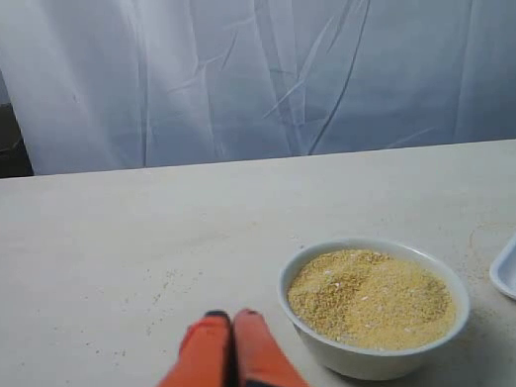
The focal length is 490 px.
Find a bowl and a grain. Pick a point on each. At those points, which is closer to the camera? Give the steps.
Bowl: pixel (361, 363), depth ≈ 30.1 cm
Grain: pixel (363, 297), depth ≈ 35.4 cm
Comparison: 30.1 < 35.4
Closer to the camera: bowl
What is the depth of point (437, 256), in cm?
46.1
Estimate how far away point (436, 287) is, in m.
0.34
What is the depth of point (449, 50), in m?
0.73
